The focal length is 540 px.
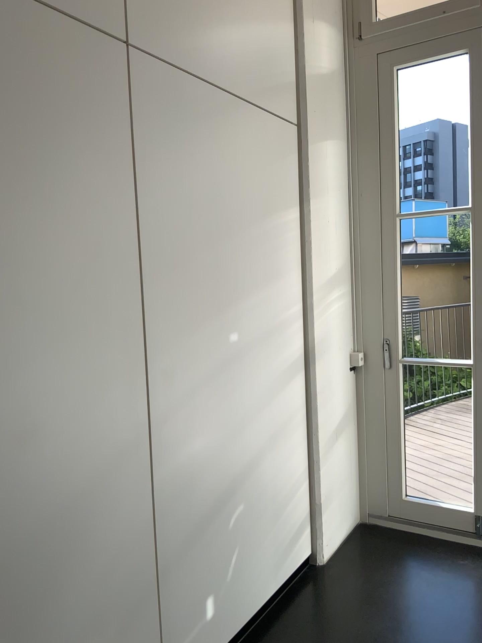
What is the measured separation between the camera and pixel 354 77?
2873 mm

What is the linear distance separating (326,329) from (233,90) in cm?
124

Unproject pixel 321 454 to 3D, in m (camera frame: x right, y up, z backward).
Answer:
(0.40, -0.68, -2.69)

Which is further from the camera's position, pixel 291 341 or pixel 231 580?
pixel 291 341

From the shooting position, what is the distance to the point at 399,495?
118 inches

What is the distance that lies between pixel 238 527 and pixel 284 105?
1828 mm

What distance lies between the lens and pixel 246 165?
2.15 m

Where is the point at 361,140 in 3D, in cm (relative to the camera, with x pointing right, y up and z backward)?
(65, 97, -290)

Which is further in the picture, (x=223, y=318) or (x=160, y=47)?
(x=223, y=318)

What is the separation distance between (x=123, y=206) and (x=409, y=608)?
6.62 ft

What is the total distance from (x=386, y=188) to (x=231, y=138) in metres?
1.17

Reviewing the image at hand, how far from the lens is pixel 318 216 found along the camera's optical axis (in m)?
2.68

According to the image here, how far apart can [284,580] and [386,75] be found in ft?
8.45

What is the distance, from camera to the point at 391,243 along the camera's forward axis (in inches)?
113

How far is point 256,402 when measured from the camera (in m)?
2.24

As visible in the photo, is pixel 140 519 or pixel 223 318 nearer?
pixel 140 519

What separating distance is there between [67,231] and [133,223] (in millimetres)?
248

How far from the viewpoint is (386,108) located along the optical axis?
2867 mm

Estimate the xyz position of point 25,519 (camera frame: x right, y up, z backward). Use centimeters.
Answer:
(-52, -48, -129)

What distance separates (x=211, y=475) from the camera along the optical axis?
1.96 meters

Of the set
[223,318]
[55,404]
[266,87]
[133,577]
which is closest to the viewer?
[55,404]

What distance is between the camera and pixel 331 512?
2787 mm

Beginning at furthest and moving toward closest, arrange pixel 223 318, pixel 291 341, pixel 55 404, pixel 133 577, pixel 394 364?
pixel 394 364
pixel 291 341
pixel 223 318
pixel 133 577
pixel 55 404
